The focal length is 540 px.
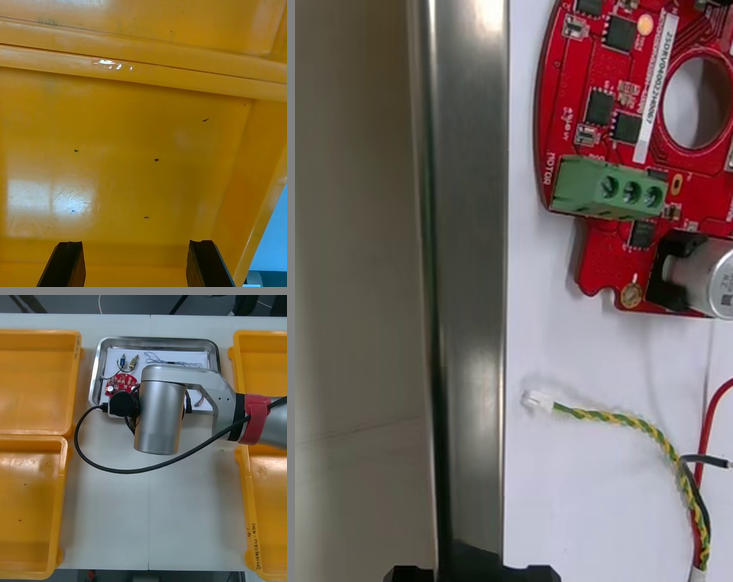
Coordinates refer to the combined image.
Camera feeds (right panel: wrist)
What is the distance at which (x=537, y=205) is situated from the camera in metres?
0.149

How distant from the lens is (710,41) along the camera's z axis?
15.9 cm

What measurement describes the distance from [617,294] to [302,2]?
4.50 inches

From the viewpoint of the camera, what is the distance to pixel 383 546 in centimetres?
14.6

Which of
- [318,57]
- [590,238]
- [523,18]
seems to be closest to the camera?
[318,57]

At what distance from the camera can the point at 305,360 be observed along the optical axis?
120mm

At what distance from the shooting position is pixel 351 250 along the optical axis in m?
0.120

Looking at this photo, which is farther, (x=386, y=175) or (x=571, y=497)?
(x=571, y=497)

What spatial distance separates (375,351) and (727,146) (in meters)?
0.124

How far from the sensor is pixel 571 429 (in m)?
0.180

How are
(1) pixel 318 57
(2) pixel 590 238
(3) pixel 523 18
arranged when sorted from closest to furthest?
1. (1) pixel 318 57
2. (3) pixel 523 18
3. (2) pixel 590 238

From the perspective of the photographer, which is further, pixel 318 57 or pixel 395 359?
pixel 395 359

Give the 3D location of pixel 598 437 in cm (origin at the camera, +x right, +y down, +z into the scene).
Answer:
(2.9, 5.2, 18.7)

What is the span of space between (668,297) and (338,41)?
0.385ft

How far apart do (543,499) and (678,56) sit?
145 mm

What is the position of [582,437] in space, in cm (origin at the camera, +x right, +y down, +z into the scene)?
(2.3, 5.1, 18.3)

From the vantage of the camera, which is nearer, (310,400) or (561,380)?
(310,400)

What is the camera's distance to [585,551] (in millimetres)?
201

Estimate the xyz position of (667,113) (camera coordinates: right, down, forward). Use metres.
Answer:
(0.044, -0.051, 0.161)

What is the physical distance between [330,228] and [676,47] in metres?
0.107

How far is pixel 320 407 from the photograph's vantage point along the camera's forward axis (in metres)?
0.128

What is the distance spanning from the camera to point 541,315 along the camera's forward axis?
0.160 m
